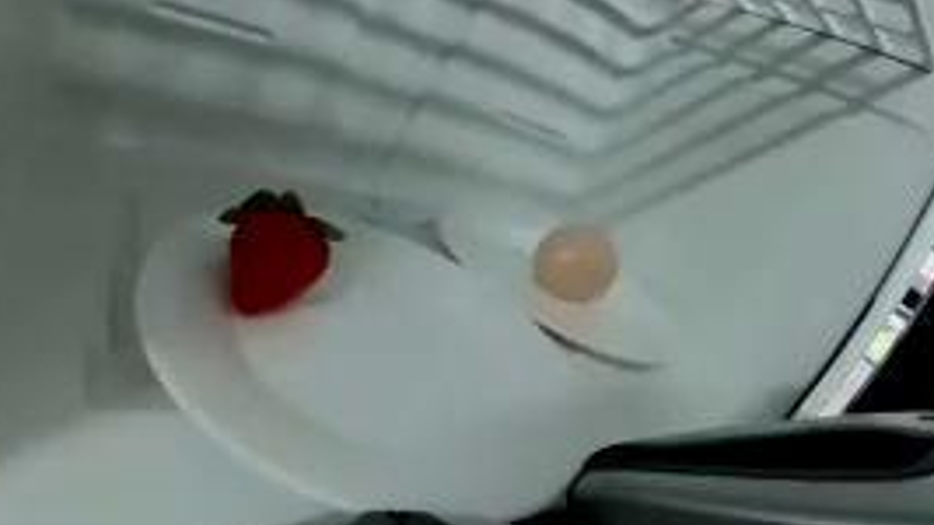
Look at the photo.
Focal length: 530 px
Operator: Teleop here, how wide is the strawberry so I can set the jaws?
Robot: Best guess: 3 centimeters.
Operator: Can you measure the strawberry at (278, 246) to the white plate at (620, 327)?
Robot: Approximately 19 centimeters.
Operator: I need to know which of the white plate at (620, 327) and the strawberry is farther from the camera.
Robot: Farther: the white plate
